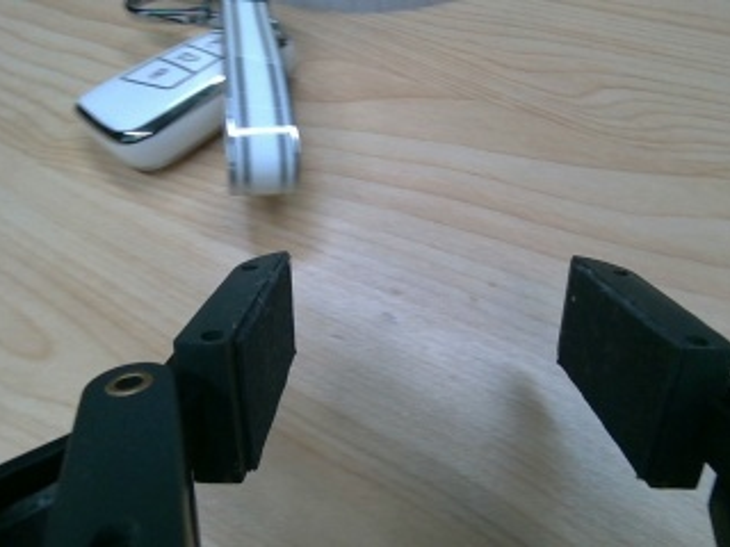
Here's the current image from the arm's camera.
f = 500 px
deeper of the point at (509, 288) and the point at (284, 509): point at (509, 288)
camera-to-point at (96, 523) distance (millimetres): 46
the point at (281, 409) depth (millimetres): 118
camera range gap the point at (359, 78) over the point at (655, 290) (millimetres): 98
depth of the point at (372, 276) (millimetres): 135
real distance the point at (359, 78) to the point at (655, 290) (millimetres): 131
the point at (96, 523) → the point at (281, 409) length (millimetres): 73
